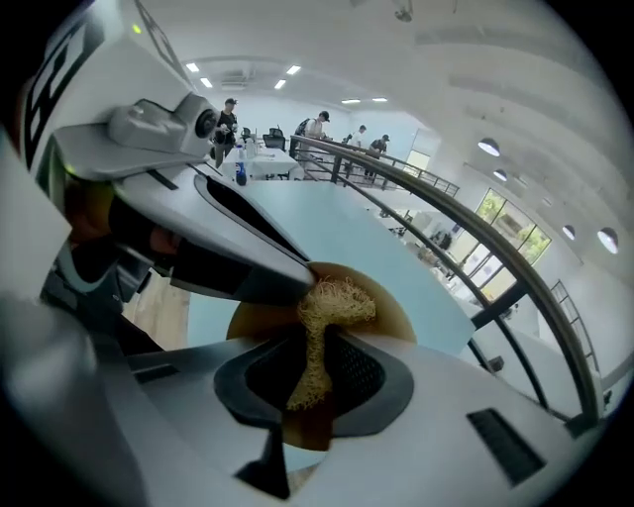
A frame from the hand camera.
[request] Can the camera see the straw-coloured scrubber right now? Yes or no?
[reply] yes
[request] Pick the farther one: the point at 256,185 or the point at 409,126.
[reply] the point at 409,126
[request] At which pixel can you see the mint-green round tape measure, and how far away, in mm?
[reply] not visible
